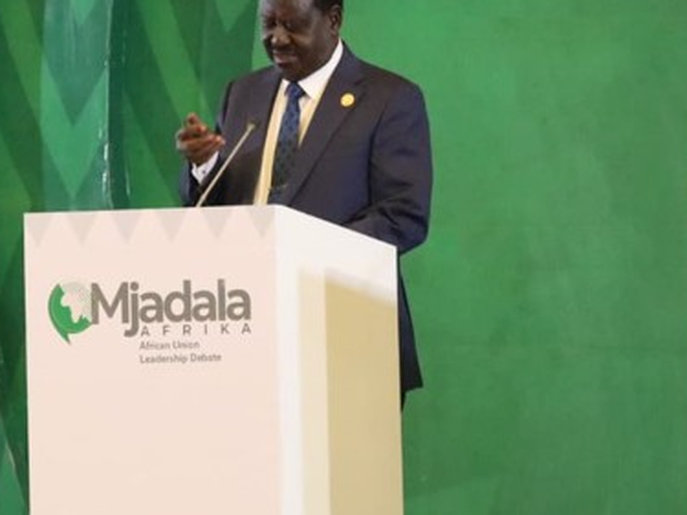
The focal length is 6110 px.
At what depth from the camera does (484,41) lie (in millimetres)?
15380

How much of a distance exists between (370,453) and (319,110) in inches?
30.7

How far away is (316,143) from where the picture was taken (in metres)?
12.1

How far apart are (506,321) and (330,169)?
342cm

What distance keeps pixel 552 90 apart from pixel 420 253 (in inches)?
22.1

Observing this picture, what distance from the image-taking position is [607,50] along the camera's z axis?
15298 mm

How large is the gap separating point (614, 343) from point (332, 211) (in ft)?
11.0

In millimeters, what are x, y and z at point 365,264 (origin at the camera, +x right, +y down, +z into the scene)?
(42, 14, 11737)

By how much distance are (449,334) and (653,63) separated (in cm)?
89

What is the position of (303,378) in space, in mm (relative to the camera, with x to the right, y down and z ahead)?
(-73, 220, 11092)

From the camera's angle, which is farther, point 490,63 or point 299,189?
point 490,63

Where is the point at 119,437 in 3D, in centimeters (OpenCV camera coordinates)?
(-41, 33, 1107)

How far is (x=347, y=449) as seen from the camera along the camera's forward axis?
11.5m

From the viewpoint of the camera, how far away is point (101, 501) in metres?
11.1

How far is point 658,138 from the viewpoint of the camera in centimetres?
1527

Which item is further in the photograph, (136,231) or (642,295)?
(642,295)

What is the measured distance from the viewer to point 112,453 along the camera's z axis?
11.1 metres

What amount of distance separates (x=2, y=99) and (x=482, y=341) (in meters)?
1.41

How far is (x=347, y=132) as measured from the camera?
39.6 ft

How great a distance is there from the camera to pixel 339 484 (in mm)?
11428
